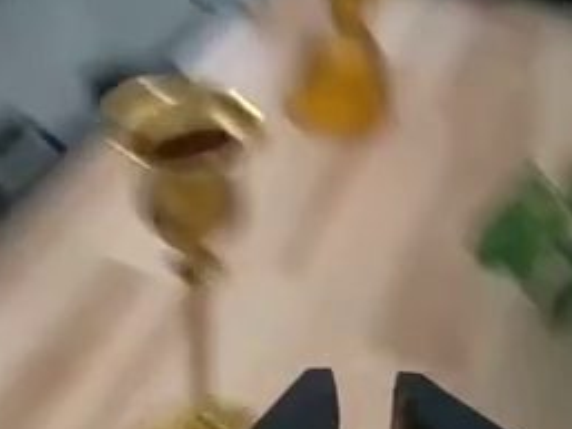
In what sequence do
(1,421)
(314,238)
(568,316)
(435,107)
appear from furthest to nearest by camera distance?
(435,107), (314,238), (1,421), (568,316)

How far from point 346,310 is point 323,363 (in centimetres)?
3.4

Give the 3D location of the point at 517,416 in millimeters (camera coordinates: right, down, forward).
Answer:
(96, 84, 292)

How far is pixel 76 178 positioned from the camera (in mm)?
392

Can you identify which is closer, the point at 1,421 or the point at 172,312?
the point at 1,421

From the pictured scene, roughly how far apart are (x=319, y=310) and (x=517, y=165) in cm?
17.3

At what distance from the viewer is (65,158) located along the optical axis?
0.405m

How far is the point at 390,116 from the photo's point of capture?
1.499 ft

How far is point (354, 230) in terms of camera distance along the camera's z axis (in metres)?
0.377

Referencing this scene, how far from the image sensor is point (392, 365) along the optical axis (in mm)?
309

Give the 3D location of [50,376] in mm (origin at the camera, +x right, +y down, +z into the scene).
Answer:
(-97, 67, 292)

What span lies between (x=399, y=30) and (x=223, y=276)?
0.957 feet

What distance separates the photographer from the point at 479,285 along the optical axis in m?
0.351

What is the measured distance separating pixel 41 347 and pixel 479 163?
26.7 cm

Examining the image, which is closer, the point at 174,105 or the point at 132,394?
the point at 174,105

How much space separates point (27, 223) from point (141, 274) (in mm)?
68

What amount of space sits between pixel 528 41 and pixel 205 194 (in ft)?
1.490

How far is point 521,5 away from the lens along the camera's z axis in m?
0.602

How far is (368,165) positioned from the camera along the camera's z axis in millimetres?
421

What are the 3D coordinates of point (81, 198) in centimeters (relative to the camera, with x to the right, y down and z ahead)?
(-10.6, -0.7, 37.9)

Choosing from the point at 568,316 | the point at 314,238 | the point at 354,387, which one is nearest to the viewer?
the point at 568,316

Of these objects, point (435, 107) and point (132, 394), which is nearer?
point (132, 394)

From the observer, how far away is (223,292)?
0.336m
